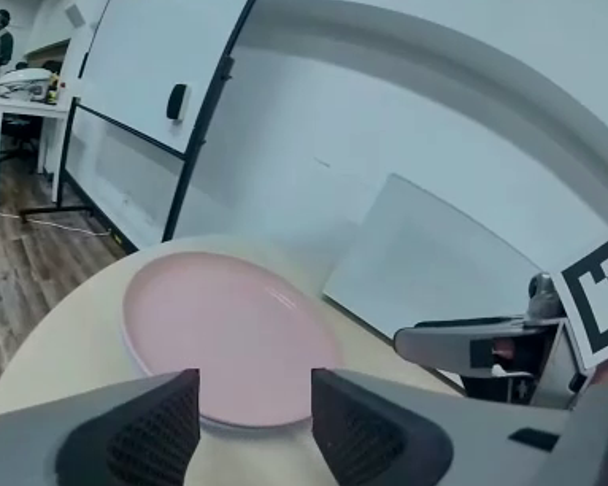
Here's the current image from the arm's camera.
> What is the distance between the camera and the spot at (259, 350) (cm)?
25.9
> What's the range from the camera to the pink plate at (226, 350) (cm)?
23.5
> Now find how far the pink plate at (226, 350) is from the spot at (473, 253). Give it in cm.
38.1
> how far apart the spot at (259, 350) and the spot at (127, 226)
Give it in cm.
146.5
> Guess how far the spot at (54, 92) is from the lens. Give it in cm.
110.5
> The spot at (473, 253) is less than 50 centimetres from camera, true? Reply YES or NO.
YES
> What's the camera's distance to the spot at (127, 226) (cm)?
125.5
